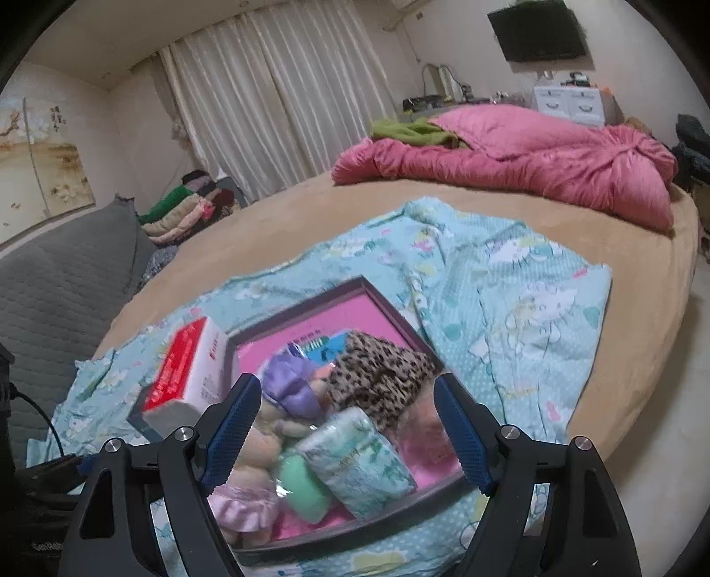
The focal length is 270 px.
**Question:** Give me the depth of point column 274, row 361. Measure in m.
**Answer:** 0.231

**Question:** Is it more than 1 m from the camera to point column 306, row 143? Reply YES or NO.
**Answer:** YES

**Question:** Report the point-to-point distance between point column 274, row 361 and point column 306, row 143. Measure in m.
**Answer:** 2.883

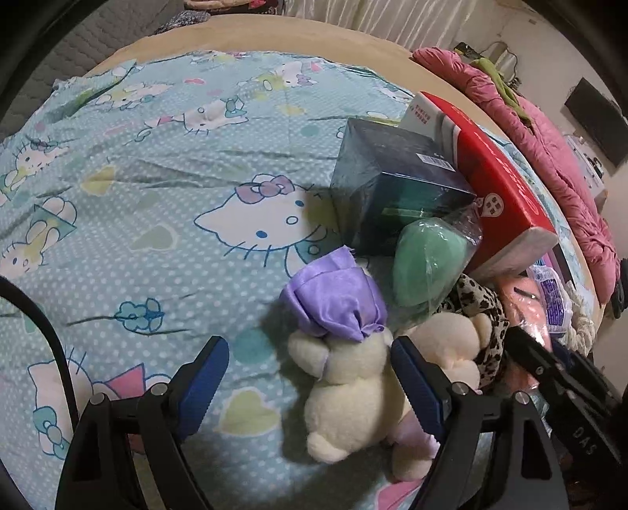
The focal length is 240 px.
**Question:** Give me the depth of point column 210, row 112. Measure in m.
**Answer:** 0.191

**Question:** Is it more than 0.2 m from the camera to point column 380, row 420? Reply YES or NO.
**Answer:** NO

**Question:** Report the point-to-point distance between point column 266, row 294 and point column 210, row 112. Measure in m.
**Answer:** 0.204

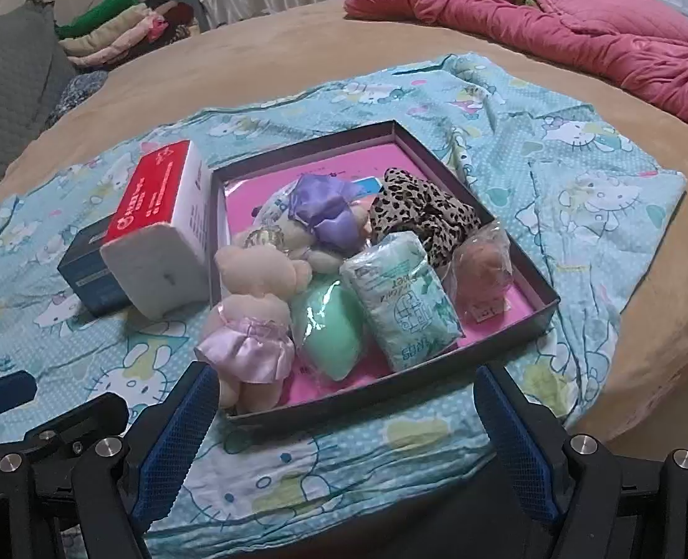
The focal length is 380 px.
**Question:** Give me the depth of point column 78, row 354. Measure in m.
**Answer:** 0.304

**Question:** Is it more than 0.3 m from the camera to point column 393, row 108? Reply YES or NO.
**Answer:** YES

**Question:** Report the point-to-point distance between point column 363, row 261 and point column 393, row 108. Measure in m.
**Answer:** 0.394

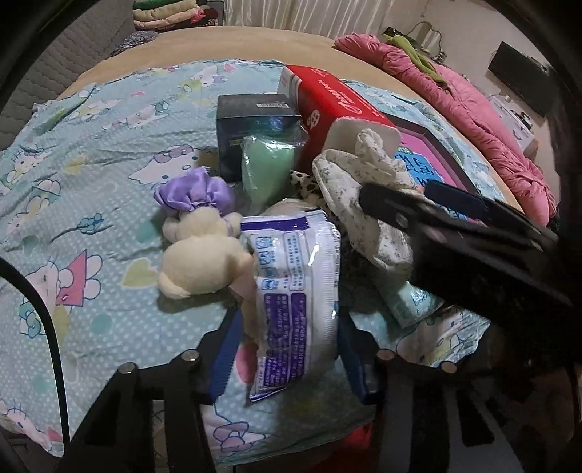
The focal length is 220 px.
**Question:** Give me the depth of point column 294, row 434. Measure in m.
**Answer:** 0.122

**Question:** Is it more than 0.1 m from the camera to point column 383, row 134? Reply YES or NO.
**Answer:** YES

**Question:** Report the point-to-point distance between point column 336, row 71 and point column 383, row 134. Measure in m.
**Answer:** 0.547

